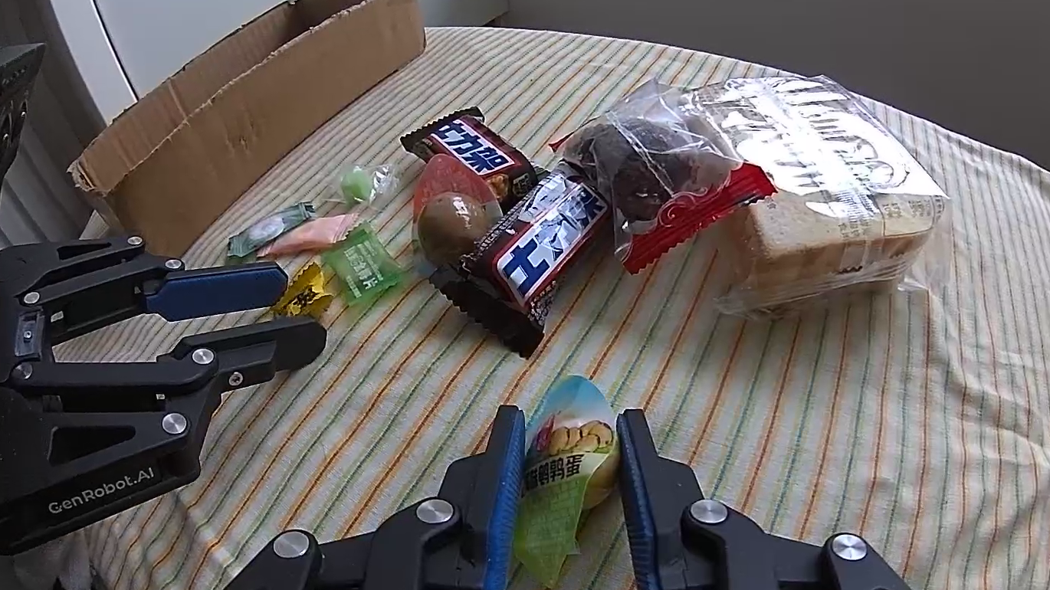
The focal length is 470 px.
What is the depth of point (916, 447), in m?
0.113
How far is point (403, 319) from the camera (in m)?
0.157
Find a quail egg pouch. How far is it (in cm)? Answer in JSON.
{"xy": [572, 438], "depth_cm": 10.4}
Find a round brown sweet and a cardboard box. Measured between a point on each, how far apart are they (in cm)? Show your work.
Round brown sweet: at (453, 220), depth ≈ 16.1 cm
Cardboard box: at (206, 134), depth ≈ 17.9 cm
Offset in the image plane ≈ 15.4 cm
Depth offset = 17.9 - 16.1 = 1.8 cm
Straight-line distance = sqrt(offset in the image plane^2 + depth offset^2) = sqrt(15.4^2 + 1.8^2) = 15.5 cm
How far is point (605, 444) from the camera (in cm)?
10.3
